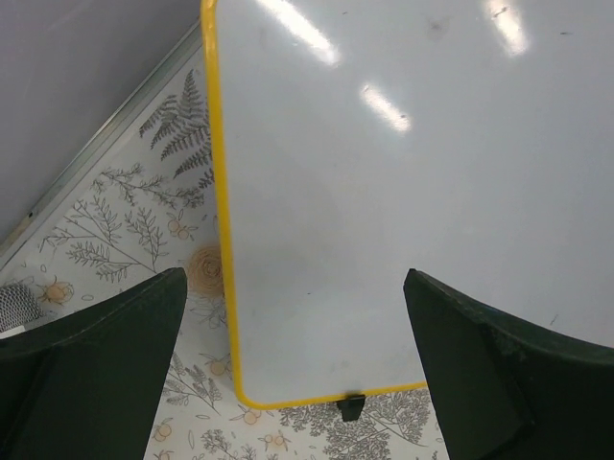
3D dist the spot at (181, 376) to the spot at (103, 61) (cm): 24.4
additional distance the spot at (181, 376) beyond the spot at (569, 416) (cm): 23.3
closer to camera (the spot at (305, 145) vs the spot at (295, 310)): spot at (305, 145)
